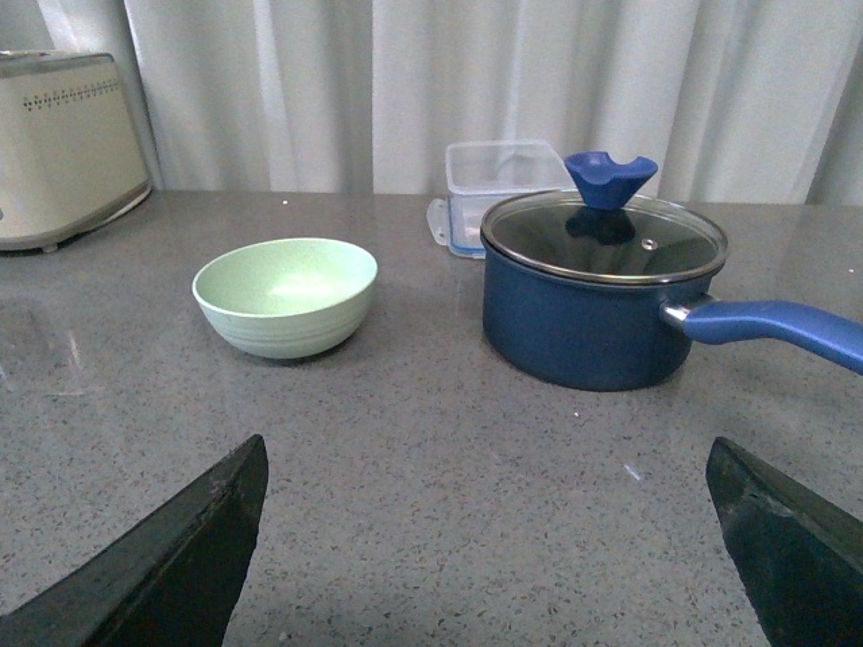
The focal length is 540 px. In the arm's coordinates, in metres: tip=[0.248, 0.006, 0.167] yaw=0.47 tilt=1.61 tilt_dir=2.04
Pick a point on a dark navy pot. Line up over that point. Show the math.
Dark navy pot: pixel (600, 289)
Spot straight below the gripper: below the picture
Gap right in the picture ≈ 0.090 m
Gap up in the picture ≈ 0.218 m
Picture right, in the arm's axes = (cos(yaw), sin(yaw)) = (cos(0.47), sin(0.47)) = (0.892, 0.453)
Picture up, in the arm's axes = (-sin(yaw), cos(yaw)) = (-0.453, 0.892)
Move = gap right × picture right + gap up × picture up = 0.090 × (0.892, 0.453) + 0.218 × (-0.453, 0.892) = (-0.018, 0.235) m
New position = tip + move = (0.248, 0.006) + (-0.018, 0.235) = (0.230, 0.241) m
Distance to move = √((-0.018)² + 0.235²) = 0.236 m
Lined up before the move (within 0.02 m)? 0.236 ≥ 0.02, so no
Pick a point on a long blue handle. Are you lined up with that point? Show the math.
Long blue handle: pixel (776, 329)
Spot straight below the gripper: below the picture
Gap right in the picture ≈ 0.167 m
Gap up in the picture ≈ 0.164 m
Picture right, in the arm's axes = (cos(yaw), sin(yaw)) = (cos(0.47), sin(0.47)) = (0.892, 0.453)
Picture up, in the arm's axes = (-sin(yaw), cos(yaw)) = (-0.453, 0.892)
Move = gap right × picture right + gap up × picture up = 0.167 × (0.892, 0.453) + 0.164 × (-0.453, 0.892) = (0.075, 0.222) m
New position = tip + move = (0.248, 0.006) + (0.075, 0.222) = (0.323, 0.228) m
Distance to move = √(0.075² + 0.222²) = 0.234 m
Lined up (within 0.02 m)? 0.234 ≥ 0.02, so no
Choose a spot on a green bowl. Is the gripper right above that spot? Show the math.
Green bowl: pixel (283, 295)
Spot straight below the gripper: below the picture
Gap right in the picture ≈ -0.139 m
Gap up in the picture ≈ 0.341 m
Picture right, in the arm's axes = (cos(yaw), sin(yaw)) = (cos(0.47), sin(0.47)) = (0.892, 0.453)
Picture up, in the arm's axes = (-sin(yaw), cos(yaw)) = (-0.453, 0.892)
Move = gap right × picture right + gap up × picture up = -0.139 × (0.892, 0.453) + 0.341 × (-0.453, 0.892) = (-0.278, 0.241) m
New position = tip + move = (0.248, 0.006) + (-0.278, 0.241) = (-0.030, 0.247) m
Distance to move = √((-0.278)² + 0.241²) = 0.368 m
Lined up (within 0.02 m)? 0.368 ≥ 0.02, so no
